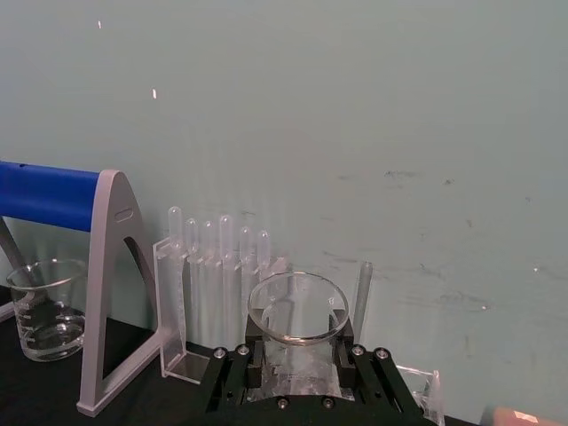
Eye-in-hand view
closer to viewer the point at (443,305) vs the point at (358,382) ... the point at (358,382)
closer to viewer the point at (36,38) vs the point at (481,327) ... the point at (481,327)
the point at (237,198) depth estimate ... 43.5 cm
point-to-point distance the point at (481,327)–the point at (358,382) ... 30.7 cm
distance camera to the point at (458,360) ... 39.0 cm
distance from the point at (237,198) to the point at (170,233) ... 9.0 cm
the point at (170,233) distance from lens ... 41.7 cm
